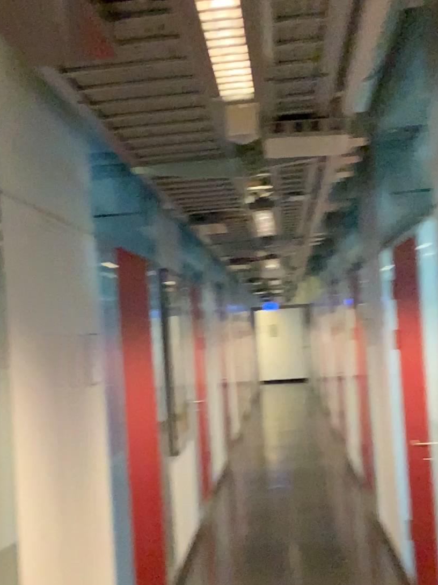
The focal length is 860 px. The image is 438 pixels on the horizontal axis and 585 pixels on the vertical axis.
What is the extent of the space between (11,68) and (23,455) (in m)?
1.26

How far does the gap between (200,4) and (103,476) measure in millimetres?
2935

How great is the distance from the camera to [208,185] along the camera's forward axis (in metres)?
3.80

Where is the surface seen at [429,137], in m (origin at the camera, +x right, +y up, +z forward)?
(0.78, 0.58, 3.22)

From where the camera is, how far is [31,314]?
299 centimetres

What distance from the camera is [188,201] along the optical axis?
4278 millimetres

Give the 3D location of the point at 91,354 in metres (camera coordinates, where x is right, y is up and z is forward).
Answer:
(-0.58, -0.28, 3.88)

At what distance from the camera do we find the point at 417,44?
11.1 ft

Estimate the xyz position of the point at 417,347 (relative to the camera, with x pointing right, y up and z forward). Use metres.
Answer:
(0.91, -0.25, 3.92)

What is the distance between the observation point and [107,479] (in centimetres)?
413

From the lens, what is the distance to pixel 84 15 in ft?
5.24

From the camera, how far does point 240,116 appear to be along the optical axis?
8.29 ft

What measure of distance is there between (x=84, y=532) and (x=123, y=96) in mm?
1955

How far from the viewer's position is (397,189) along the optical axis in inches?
150

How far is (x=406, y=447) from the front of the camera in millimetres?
4361
